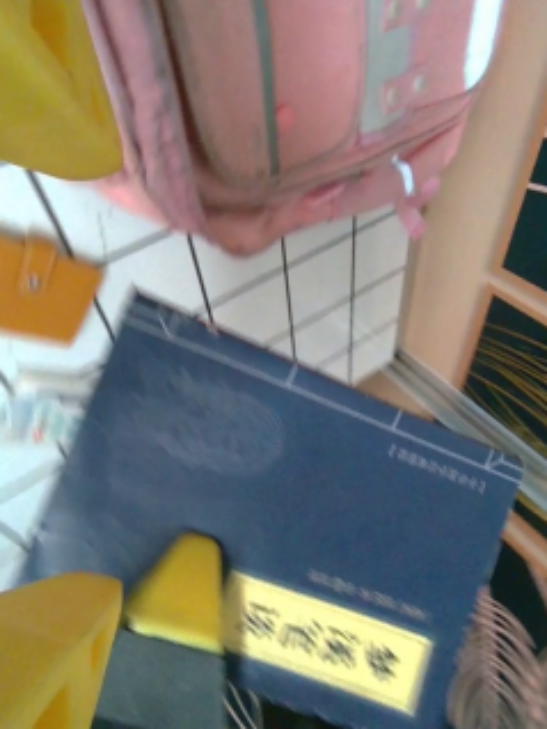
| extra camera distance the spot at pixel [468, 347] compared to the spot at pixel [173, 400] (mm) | 523 |
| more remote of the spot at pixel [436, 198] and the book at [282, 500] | spot at pixel [436, 198] |
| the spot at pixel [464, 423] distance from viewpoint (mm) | 755 |
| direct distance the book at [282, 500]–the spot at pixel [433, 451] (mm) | 66 |
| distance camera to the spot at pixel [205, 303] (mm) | 490 |
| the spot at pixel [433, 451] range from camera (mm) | 196 |
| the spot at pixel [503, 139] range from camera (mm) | 493 |
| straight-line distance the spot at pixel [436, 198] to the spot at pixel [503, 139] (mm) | 118 |
